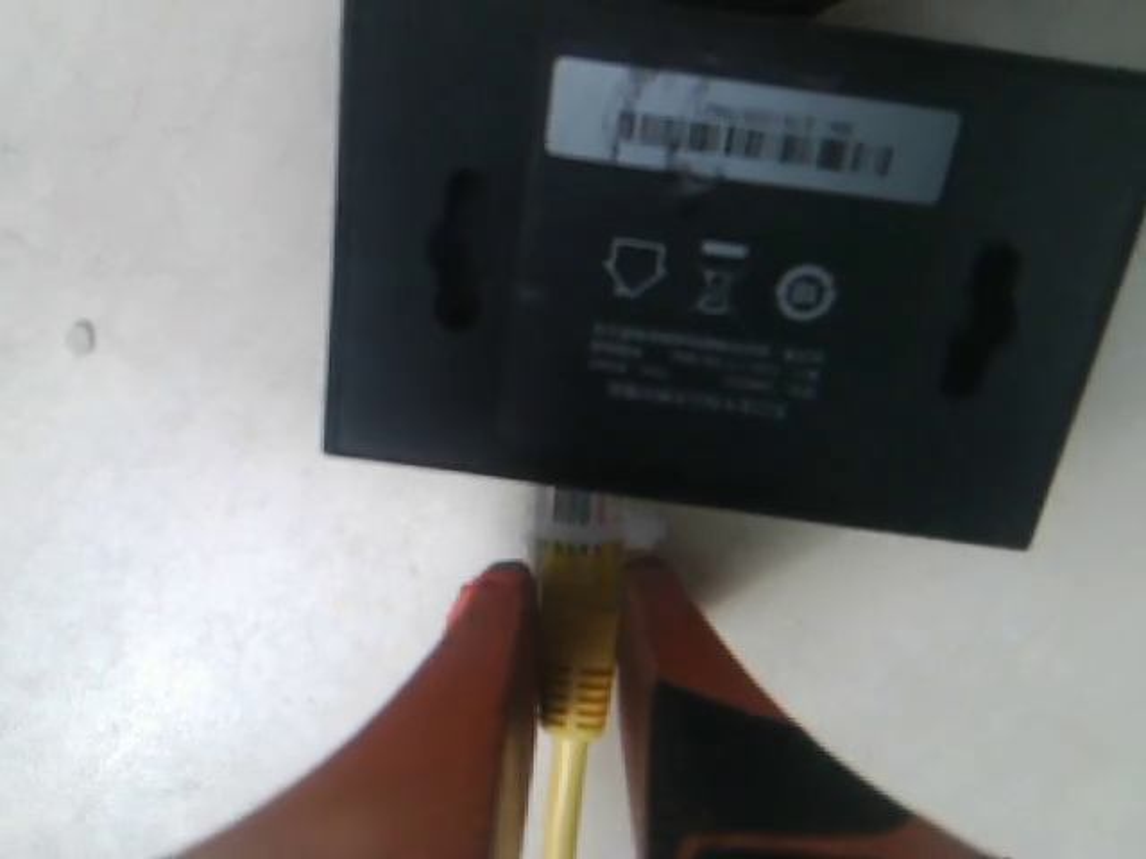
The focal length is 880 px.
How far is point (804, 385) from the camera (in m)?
0.095
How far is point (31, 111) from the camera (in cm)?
11.1
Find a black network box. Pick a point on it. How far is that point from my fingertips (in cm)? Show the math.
Where the fingertips would meet: pixel (582, 624), depth: about 12.0 cm
Black network box: pixel (717, 323), depth: about 9.3 cm
Forward = object depth - fingertip depth = 9.3 - 12.0 = -2.7 cm
Right of the fingertips: about 1.4 cm
Down from the fingertips: about -3.9 cm
Straight-line distance = sqrt(forward^2 + right^2 + down^2) = sqrt((-2.7)^2 + 1.4^2 + (-3.9)^2) = 4.9 cm
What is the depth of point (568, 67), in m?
0.085
